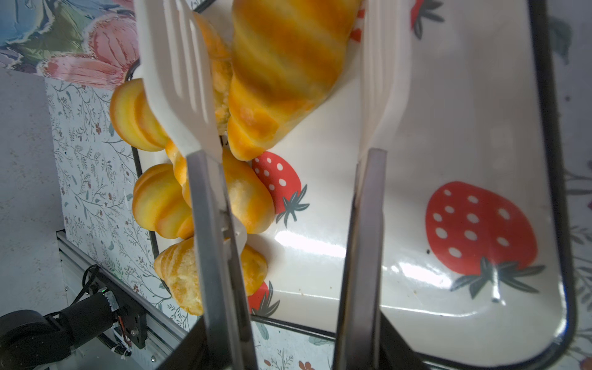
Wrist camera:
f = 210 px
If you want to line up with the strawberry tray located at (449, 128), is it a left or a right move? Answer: right
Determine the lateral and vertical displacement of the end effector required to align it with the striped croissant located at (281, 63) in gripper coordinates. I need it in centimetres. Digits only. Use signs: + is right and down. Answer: [-0.5, -9.0]
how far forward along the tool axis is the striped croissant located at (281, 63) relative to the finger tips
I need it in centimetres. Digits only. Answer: 6.8
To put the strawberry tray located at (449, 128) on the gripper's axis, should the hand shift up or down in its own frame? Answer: up
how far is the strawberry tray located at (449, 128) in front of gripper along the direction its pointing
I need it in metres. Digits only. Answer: 0.053
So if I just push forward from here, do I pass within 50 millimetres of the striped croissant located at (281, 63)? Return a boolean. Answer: false
